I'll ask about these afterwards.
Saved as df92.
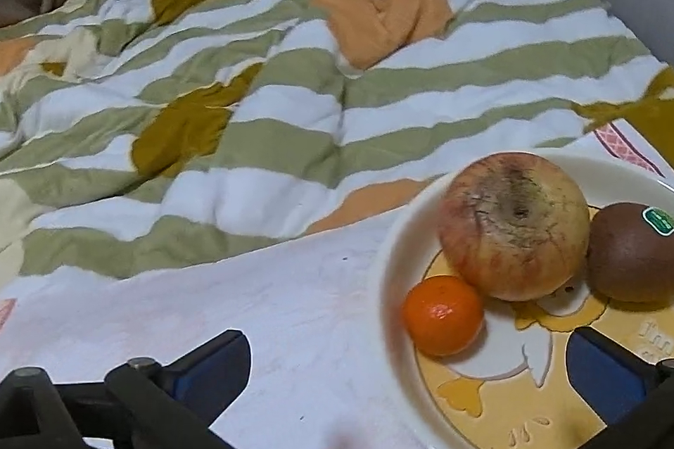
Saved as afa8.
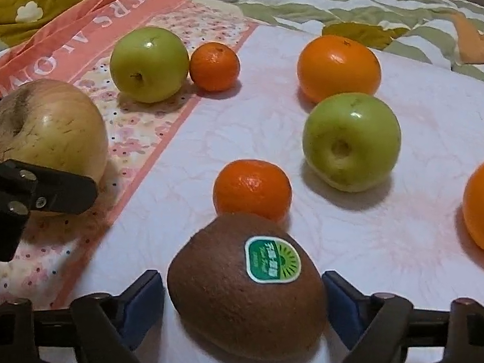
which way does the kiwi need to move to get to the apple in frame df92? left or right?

left

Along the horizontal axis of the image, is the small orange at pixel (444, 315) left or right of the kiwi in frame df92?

left

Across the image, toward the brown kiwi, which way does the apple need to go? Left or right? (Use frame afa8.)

left

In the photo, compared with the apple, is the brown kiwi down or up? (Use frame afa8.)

down

